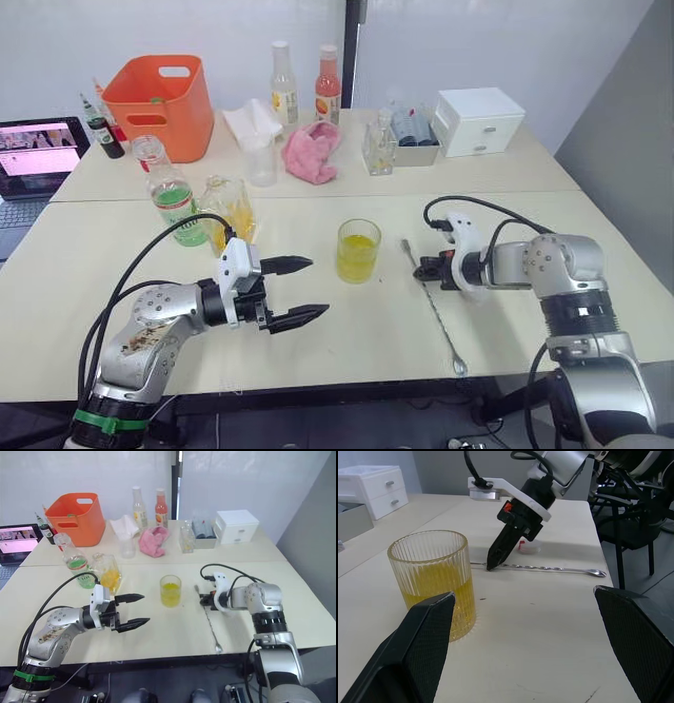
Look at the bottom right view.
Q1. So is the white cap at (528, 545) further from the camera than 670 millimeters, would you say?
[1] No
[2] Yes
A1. 1

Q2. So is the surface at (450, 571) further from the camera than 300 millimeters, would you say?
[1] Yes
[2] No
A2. 2

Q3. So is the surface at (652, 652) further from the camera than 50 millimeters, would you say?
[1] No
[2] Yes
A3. 2

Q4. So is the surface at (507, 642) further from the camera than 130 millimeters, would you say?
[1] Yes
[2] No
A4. 1

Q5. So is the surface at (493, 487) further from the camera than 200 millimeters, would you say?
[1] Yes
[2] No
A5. 1

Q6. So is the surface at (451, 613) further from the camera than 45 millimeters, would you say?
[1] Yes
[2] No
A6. 1

